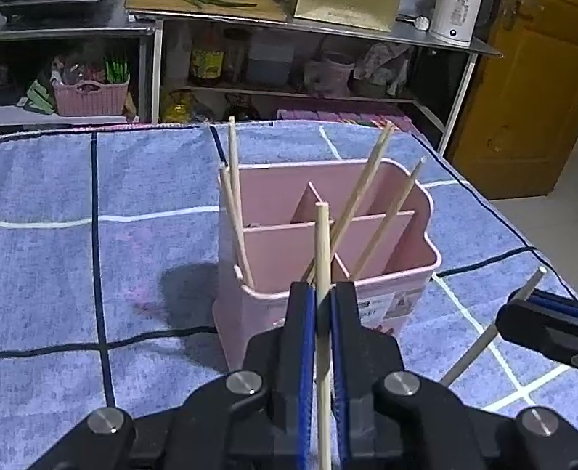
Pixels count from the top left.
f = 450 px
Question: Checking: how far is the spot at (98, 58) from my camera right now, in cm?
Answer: about 109.0 centimetres

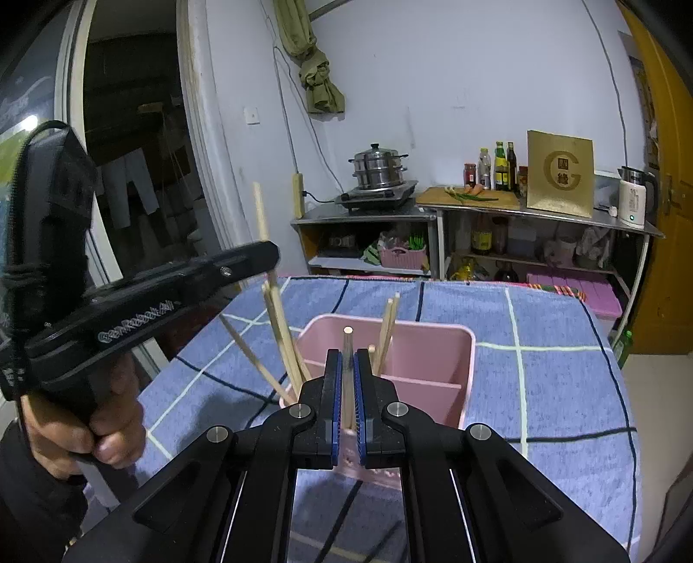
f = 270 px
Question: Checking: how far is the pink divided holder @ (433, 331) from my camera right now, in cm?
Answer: about 21.6 centimetres

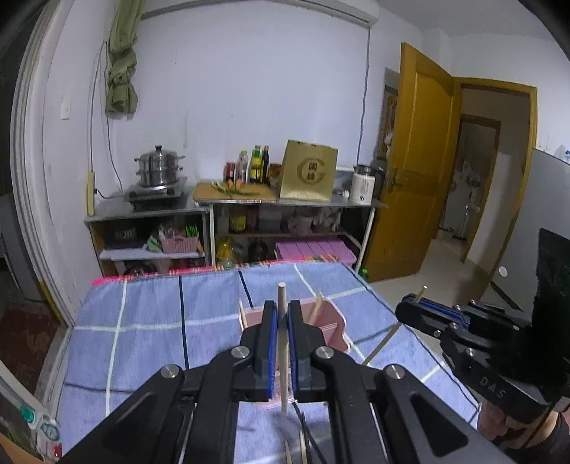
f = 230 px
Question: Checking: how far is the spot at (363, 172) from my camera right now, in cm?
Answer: about 132.4 centimetres

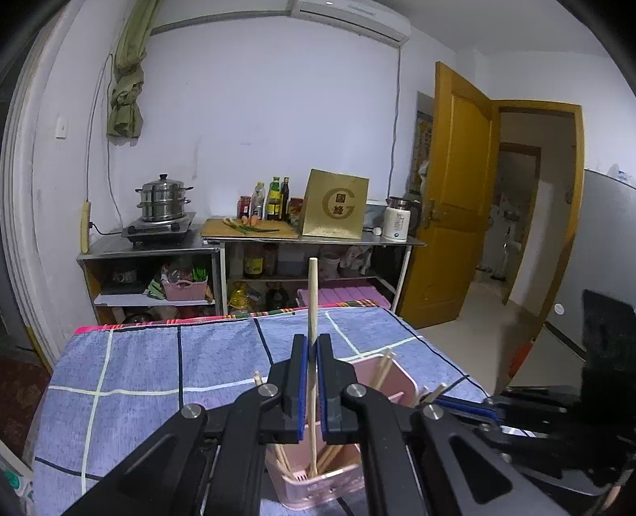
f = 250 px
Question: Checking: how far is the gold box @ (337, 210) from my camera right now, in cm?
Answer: about 115.2 centimetres

